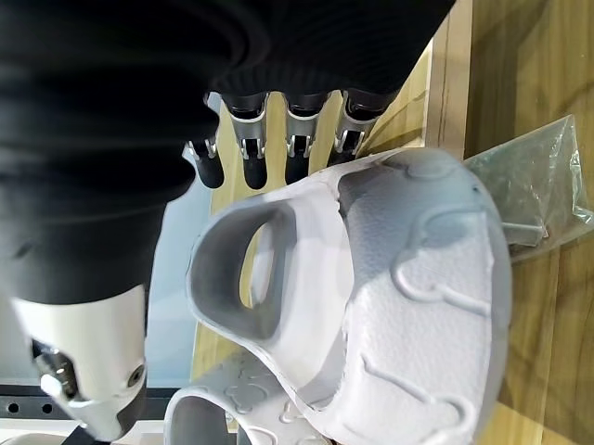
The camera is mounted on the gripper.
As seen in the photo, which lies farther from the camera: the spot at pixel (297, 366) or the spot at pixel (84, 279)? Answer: the spot at pixel (297, 366)
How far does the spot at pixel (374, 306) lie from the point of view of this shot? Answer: approx. 7.9 cm
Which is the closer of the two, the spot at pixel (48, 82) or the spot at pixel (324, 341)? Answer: the spot at pixel (48, 82)
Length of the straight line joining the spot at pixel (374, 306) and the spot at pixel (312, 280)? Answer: approx. 5.0 cm
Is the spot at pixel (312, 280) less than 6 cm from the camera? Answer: no
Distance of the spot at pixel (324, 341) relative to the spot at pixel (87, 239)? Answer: approx. 10.0 cm
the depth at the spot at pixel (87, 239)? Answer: approx. 5.0 cm
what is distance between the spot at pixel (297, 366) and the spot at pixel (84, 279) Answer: approx. 10.0 cm
